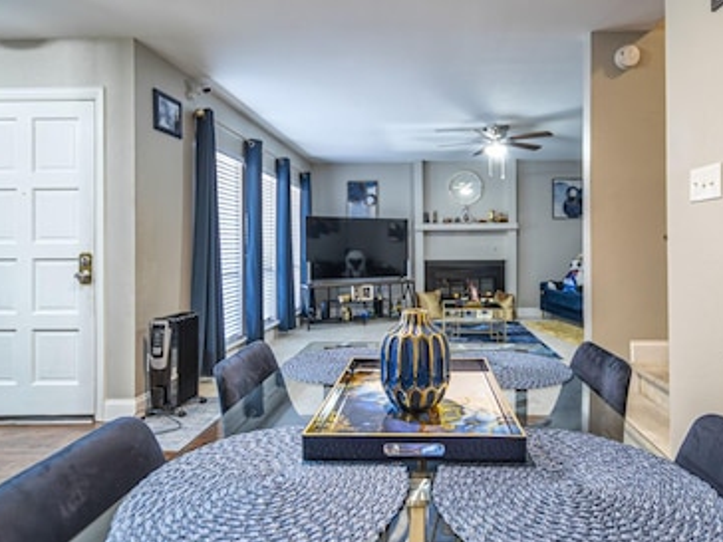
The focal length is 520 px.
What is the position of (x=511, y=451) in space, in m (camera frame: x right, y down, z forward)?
(0.30, 0.35, 1.00)

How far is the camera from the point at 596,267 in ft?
9.77

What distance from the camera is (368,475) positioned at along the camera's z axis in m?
0.98

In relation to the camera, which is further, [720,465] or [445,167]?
[445,167]

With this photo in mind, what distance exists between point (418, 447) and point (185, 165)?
3694 mm

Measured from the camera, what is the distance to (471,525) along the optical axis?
80 centimetres

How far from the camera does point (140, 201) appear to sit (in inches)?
140

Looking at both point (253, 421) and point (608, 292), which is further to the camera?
point (608, 292)

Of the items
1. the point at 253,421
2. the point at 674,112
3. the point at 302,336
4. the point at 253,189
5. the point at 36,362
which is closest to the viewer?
the point at 253,421

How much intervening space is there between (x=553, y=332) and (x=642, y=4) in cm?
443

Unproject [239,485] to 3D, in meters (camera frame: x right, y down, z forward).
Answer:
(-0.21, 0.38, 0.97)

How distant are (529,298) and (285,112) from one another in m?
4.73

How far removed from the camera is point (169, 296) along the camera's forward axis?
13.2 ft

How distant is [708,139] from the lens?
5.68 feet

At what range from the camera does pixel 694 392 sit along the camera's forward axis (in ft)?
6.10

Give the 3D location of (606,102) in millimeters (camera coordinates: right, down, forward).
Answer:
(1503, -1030, 2994)

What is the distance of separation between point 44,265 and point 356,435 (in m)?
3.25

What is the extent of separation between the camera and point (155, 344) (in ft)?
11.8

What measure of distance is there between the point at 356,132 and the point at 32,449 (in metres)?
4.13

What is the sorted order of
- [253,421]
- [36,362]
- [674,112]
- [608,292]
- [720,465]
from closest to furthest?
[720,465] → [253,421] → [674,112] → [608,292] → [36,362]

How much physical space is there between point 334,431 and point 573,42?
3.07 meters

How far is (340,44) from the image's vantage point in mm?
3325
